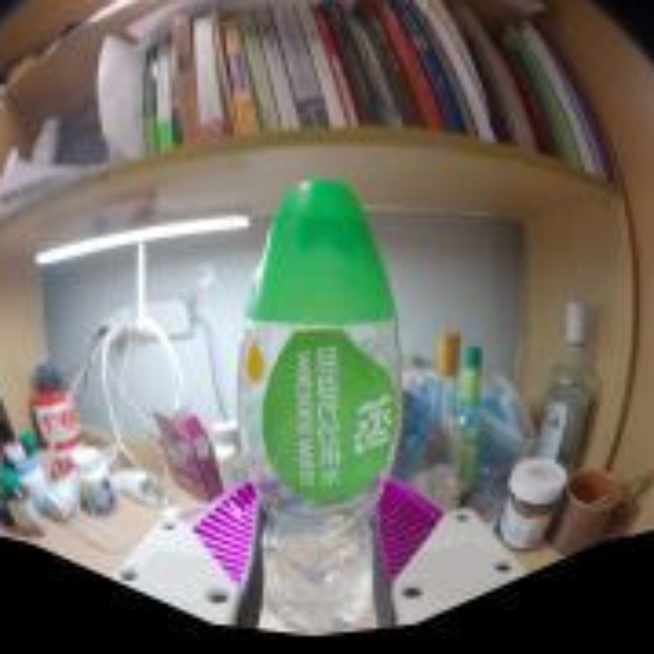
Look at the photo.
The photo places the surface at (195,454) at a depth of 41.2 cm.
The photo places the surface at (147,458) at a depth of 49.7 cm.
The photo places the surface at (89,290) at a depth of 57.6 cm.
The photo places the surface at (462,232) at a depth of 60.8 cm.
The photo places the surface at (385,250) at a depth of 60.6 cm.
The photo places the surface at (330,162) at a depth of 27.1 cm.
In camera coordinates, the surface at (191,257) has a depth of 58.9 cm.
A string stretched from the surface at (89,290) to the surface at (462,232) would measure 82.9 cm.
